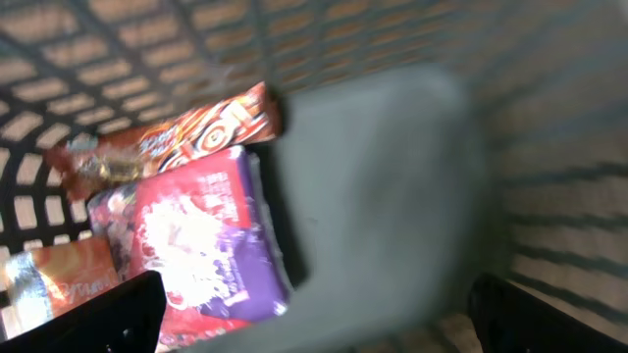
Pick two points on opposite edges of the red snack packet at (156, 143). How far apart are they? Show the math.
Physical size: about 17.4 cm
Opposite edges: (61, 174), (276, 106)
Apparent size = sqrt((276 - 61)^2 + (174 - 106)^2) = 225 px
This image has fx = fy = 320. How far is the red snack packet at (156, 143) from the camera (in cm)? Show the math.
Depth = focal length * physical size / apparent size = 320 * 17.4 / 225 = 24.7 cm
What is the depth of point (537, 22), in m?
0.209
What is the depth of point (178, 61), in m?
0.191
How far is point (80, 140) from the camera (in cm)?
24.4
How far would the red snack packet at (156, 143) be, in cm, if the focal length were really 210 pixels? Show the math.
Depth = focal length * physical size / apparent size = 210 * 17.4 / 225 = 16.2 cm
